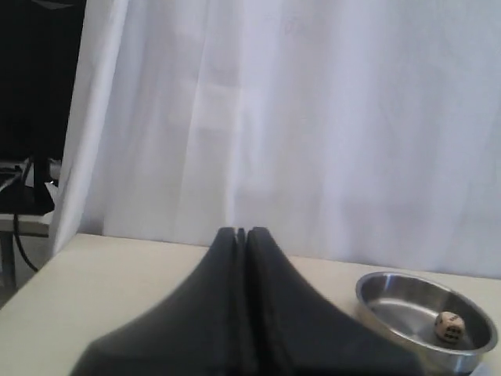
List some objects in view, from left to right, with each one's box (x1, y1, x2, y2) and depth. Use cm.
1. white curtain: [52, 0, 501, 277]; 67.4 cm
2. silver metal bowl: [356, 272, 498, 375]; 58.8 cm

